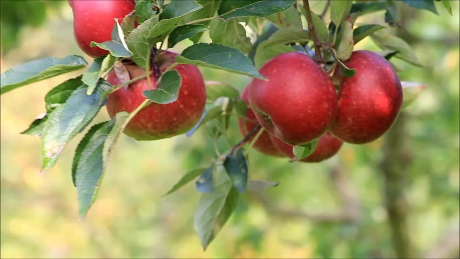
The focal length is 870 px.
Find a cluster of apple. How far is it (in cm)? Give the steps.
Pixel: (321, 104)
Endpoints: (238, 120), (400, 94)
Apparent size = sqrt((400 - 238)^2 + (120 - 94)^2) = 164 px
Real size ≈ 13.5 cm
Depth = focal length * real size / apparent size = 870 * 13.5 / 164 = 71.6 cm
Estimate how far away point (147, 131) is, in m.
0.692
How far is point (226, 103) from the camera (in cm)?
86.7
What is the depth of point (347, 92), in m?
0.723
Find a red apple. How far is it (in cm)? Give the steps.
Pixel: (159, 113)
Endpoints: (107, 110), (205, 94)
Apparent size = sqrt((205 - 107)^2 + (110 - 94)^2) = 99 px
Real size ≈ 7.9 cm
Depth = focal length * real size / apparent size = 870 * 7.9 / 99 = 69.4 cm
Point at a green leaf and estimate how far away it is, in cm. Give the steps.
Pixel: (93, 160)
Endpoints: (78, 214), (118, 113)
Apparent size = sqrt((118 - 78)^2 + (214 - 113)^2) = 109 px
Real size ≈ 7.8 cm
Depth = focal length * real size / apparent size = 870 * 7.8 / 109 = 62.3 cm
